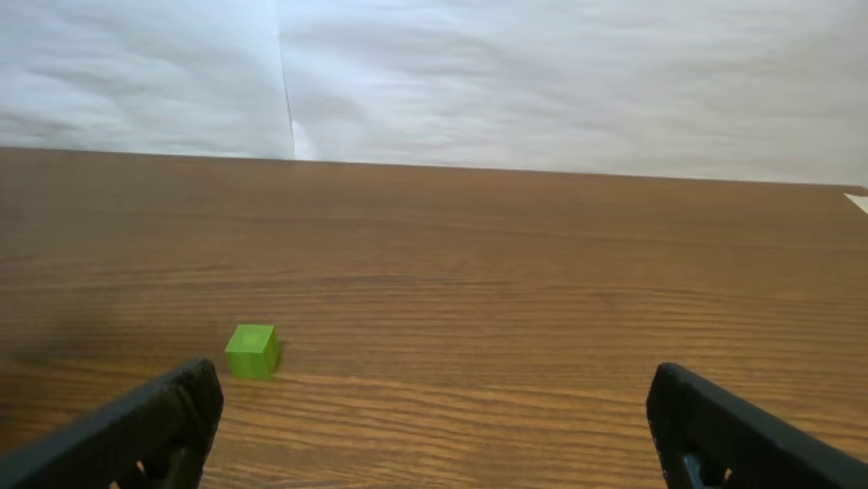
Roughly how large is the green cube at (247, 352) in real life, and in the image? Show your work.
Physical size: about 3.6 cm
Opposite edges: (225, 352), (280, 352)
Size in pixels = 280 - 225 = 55 px
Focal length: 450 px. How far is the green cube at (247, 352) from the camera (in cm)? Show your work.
Distance = focal length * physical size / size in pixels = 450 * 3.6 / 55 = 29.5 cm
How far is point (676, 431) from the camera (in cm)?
8.7
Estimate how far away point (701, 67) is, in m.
0.55
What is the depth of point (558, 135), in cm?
61.0
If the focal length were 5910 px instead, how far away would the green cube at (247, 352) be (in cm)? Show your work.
Distance = focal length * physical size / size in pixels = 5910 * 3.6 / 55 = 386.8 cm
